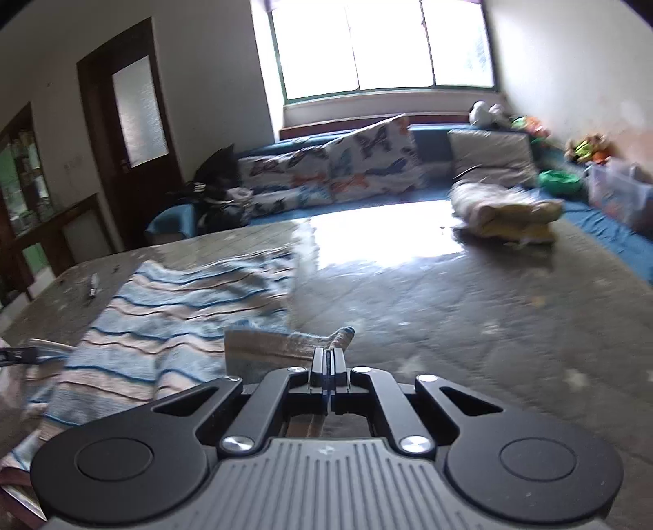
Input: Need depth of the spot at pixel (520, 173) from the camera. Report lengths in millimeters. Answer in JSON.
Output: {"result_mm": 1526}
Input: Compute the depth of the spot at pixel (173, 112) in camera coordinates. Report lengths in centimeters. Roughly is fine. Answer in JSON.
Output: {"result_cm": 180}
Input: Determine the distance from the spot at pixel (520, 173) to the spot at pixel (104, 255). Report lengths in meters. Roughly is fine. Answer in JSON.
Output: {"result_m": 3.50}
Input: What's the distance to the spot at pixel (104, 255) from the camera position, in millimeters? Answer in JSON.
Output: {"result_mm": 2374}
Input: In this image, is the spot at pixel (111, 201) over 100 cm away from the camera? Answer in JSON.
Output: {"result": true}
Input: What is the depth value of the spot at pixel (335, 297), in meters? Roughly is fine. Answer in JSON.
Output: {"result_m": 0.33}
